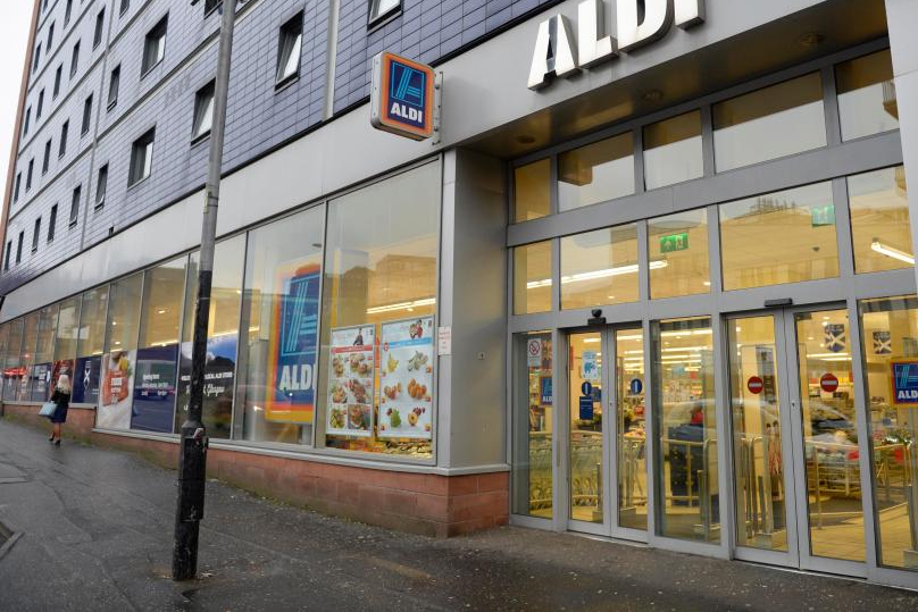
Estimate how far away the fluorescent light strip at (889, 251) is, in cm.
657.4
